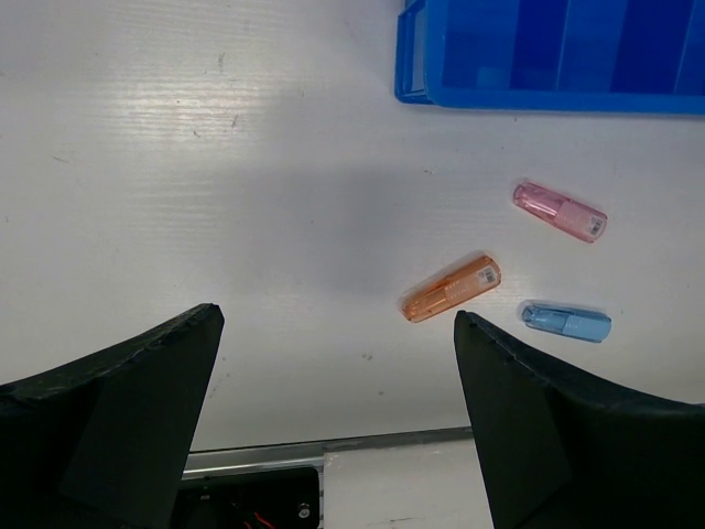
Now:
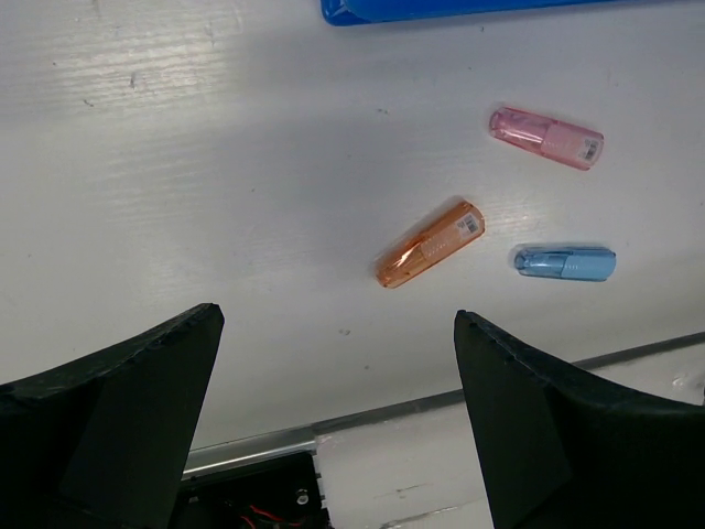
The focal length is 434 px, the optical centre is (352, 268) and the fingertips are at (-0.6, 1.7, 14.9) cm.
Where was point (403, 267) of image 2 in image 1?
[427, 305]
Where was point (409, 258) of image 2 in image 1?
[433, 297]
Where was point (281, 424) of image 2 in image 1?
[294, 437]
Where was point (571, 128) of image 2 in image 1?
[580, 206]
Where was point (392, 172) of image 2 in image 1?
[429, 223]
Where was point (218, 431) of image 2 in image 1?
[235, 435]
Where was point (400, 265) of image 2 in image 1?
[425, 303]
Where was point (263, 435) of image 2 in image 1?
[276, 446]
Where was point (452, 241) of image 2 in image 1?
[471, 288]
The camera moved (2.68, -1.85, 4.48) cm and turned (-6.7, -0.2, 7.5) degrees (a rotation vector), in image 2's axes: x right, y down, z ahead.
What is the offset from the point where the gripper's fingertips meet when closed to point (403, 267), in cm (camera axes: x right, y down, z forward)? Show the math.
Match in image 1: (427, 305)
Lens distortion: small
Corrected for the turn = (427, 305) rotated by (6.7, 0.2, -7.5) degrees = (429, 244)
Parallax in x = 429 - 403 = 26 px
Pixels from centre = 429 - 352 = 77 px
Depth = (focal length · move right - pixels from centre · move ahead) / parallax = (434 · 2.68 - 77 · 4.48) / 26 = (1163.12 - 344.96) / 26 = 818.16 / 26 = 31.5 cm
Right of the camera = (x - centre x) · depth / focal length = (403 - 352) · 31.5 / 434 = 3.7 cm
Down from the camera = (y - centre y) · depth / focal length = (267 - 268) · 31.5 / 434 = -0.1 cm
Offset = (right, down, depth) - fingertips = (3.7, -0.1, 31.5) - (-0.6, 1.7, 14.9) = (4.3, -1.8, 16.6) cm
Would the fingertips close on that exact spot? no
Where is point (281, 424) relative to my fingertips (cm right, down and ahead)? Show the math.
Match in image 1: (294, 437)
Lens distortion: small
Corrected for the turn = (294, 437) rotated by (6.7, 0.2, -7.5) degrees = (316, 387)
Parallax in y = 387 - 424 = -37 px
Pixels from centre = 387 - 268 = 119 px
Depth = (focal length · move down - pixels from centre · move ahead) / parallax = (434 · (-1.85) - 119 · 4.48) / (-37) = (-802.9 - 533.12) / (-37) = -1336.02 / (-37) = 36.1 cm
Right of the camera = (x - centre x) · depth / focal length = (281 - 352) · 36.1 / 434 = -5.9 cm
Down from the camera = (y - centre y) · depth / focal length = (424 - 268) · 36.1 / 434 = 13.0 cm
Offset = (right, down, depth) - fingertips = (-5.9, 13.0, 36.1) - (-0.6, 1.7, 14.9) = (-5.3, 11.3, 21.2) cm
Would the fingertips close on that exact spot? no
